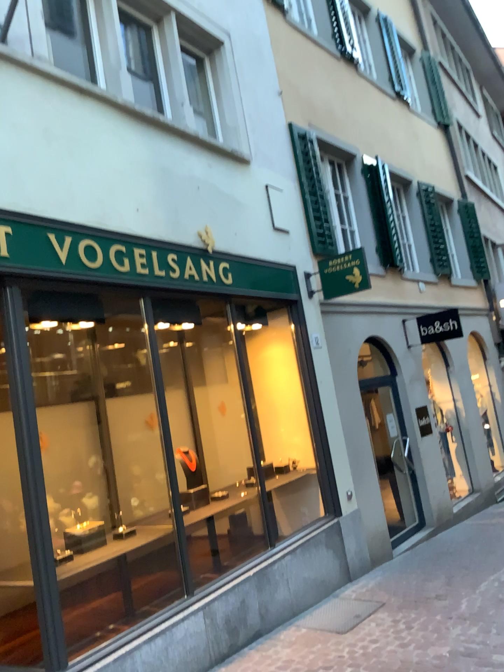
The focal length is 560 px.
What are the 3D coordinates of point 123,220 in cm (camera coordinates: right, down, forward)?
(-94, -80, 416)

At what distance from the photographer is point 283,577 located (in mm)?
4824

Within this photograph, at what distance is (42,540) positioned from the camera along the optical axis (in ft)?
10.3

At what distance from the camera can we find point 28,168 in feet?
11.6

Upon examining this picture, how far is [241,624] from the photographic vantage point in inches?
168

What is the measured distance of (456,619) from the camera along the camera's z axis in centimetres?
418

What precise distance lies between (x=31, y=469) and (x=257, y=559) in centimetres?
224

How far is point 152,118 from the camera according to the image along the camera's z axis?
470 centimetres

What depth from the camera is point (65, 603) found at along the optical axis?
12.5 feet

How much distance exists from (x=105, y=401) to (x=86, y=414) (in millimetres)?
176

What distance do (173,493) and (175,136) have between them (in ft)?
9.87

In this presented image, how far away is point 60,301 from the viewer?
372cm

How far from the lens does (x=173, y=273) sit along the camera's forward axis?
4527mm

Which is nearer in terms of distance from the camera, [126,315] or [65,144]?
[65,144]

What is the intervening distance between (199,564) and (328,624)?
1.12 meters

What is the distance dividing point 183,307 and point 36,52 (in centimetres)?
213

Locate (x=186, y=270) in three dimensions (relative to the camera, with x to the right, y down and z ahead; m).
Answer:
(-0.53, -0.48, 4.66)

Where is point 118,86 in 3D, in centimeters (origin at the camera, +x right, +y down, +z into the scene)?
(-105, -192, 447)

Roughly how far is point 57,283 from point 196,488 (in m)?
2.17
